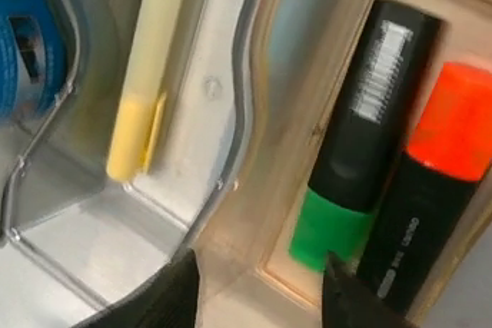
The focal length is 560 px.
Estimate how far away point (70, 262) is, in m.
0.327
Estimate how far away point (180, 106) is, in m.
0.251
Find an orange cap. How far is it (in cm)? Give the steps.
Pixel: (472, 105)
Edge pixels: (441, 170), (487, 71)
Size in the image = √((487 − 441)² + (170 − 71)²) = 109 px
True size ≈ 3.5 cm
Distance from the camera = focal length × true size ÷ size in the image = 560 × 3.5 ÷ 109 = 18.0 cm
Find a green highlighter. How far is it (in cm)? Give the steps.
Pixel: (363, 135)
Edge pixels: (318, 269), (409, 6)
Size in the image = √((409 − 318)² + (269 − 6)²) = 278 px
True size ≈ 10.3 cm
Distance from the camera = focal length × true size ÷ size in the image = 560 × 10.3 ÷ 278 = 20.7 cm
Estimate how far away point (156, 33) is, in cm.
22.2
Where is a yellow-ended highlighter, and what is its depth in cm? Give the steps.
Pixel: (142, 106)
Edge pixels: (134, 37), (171, 45)
Size in the image = √((171 − 134)² + (45 − 37)²) = 38 px
True size ≈ 1.5 cm
Distance from the camera = focal length × true size ÷ size in the image = 560 × 1.5 ÷ 38 = 22.1 cm
